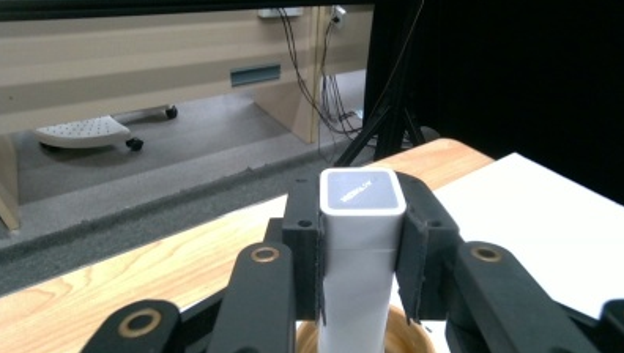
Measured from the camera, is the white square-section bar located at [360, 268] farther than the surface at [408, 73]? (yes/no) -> No.
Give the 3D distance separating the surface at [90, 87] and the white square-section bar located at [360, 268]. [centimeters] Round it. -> The distance is about 124 centimeters.
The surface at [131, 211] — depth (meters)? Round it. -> The surface at [131, 211] sits about 1.26 meters away.
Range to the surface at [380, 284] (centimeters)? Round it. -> It's roughly 10 centimeters from the lens.
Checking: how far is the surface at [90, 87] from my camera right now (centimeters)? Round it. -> Estimated at 107 centimeters.
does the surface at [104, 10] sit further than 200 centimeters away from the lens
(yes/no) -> No.
